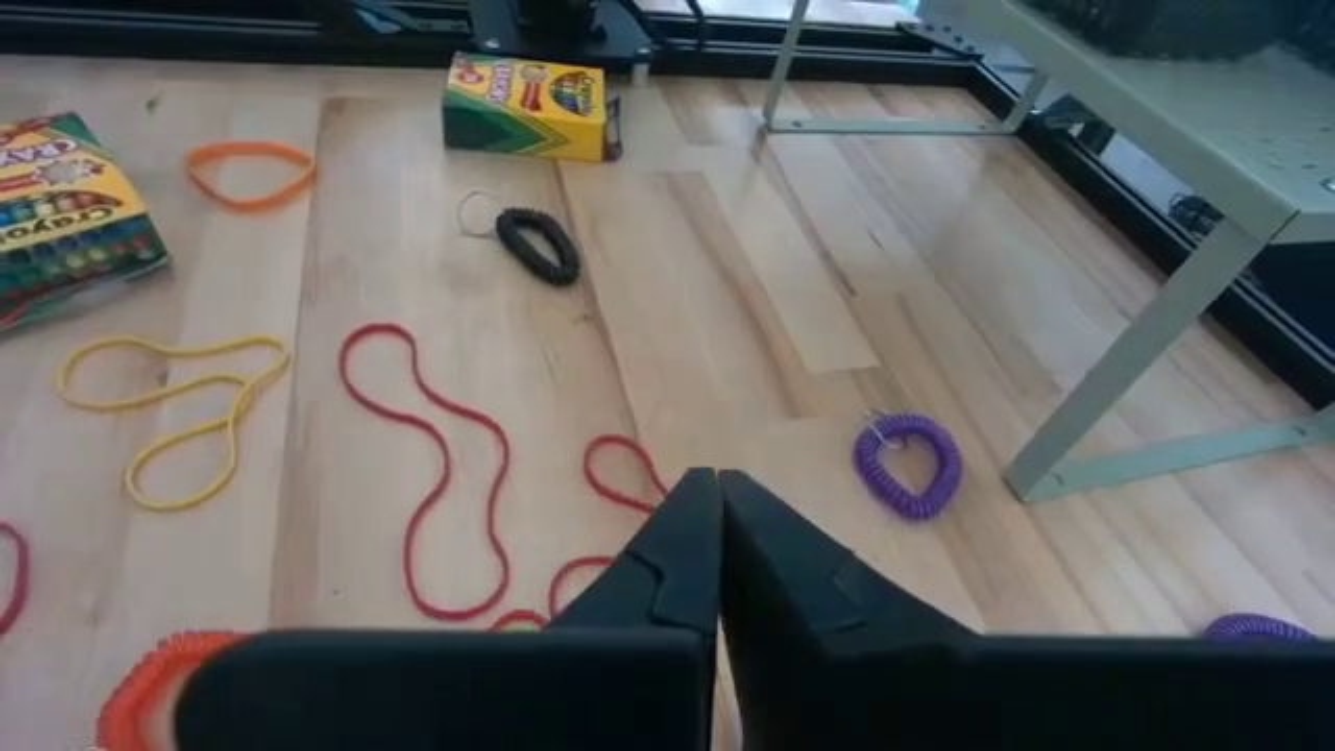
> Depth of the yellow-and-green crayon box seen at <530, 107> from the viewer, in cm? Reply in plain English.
The camera sees the yellow-and-green crayon box seen at <530, 107> at a depth of 40.6 cm.
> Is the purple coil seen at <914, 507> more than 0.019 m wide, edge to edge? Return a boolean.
True
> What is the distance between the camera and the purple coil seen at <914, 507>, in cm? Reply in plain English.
The purple coil seen at <914, 507> sits 28.2 cm from the camera.
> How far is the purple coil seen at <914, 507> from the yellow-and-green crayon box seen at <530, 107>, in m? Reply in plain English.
Straight-line distance, the purple coil seen at <914, 507> to the yellow-and-green crayon box seen at <530, 107>: 0.312 m.
